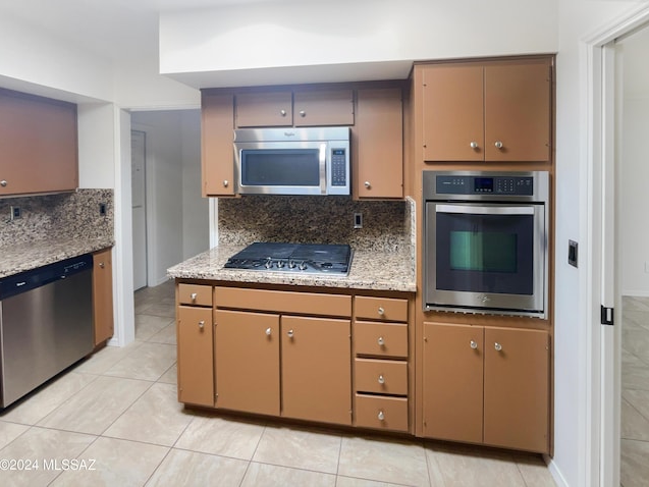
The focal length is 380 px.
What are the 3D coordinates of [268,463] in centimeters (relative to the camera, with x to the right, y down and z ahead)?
(-29, 113, 195)

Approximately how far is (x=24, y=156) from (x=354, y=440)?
116 inches

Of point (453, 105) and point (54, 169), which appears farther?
point (54, 169)

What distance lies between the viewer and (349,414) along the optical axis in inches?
82.2

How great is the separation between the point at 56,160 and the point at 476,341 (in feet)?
10.7

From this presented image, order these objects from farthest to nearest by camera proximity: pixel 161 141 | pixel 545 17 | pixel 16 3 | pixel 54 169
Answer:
1. pixel 161 141
2. pixel 54 169
3. pixel 16 3
4. pixel 545 17

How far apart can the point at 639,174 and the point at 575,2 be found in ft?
8.99

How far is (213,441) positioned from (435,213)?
1732 millimetres

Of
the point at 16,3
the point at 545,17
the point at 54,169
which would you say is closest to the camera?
the point at 545,17

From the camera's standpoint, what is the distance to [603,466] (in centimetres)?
154

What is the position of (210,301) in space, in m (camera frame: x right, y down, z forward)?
(-0.66, 0.33, 2.20)

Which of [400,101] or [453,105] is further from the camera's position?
[400,101]

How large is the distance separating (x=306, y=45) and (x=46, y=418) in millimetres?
2654

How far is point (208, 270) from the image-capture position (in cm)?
217

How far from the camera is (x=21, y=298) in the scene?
239 centimetres

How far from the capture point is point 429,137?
6.25ft

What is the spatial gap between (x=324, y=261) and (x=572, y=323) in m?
1.24

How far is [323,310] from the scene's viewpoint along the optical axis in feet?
6.79

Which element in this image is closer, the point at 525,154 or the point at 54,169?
the point at 525,154

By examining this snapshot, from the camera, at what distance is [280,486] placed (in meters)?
1.80

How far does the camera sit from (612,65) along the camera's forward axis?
4.85 ft

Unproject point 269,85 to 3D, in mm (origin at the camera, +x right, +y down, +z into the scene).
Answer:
(-345, -991, 2375)

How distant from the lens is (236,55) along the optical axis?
206 centimetres
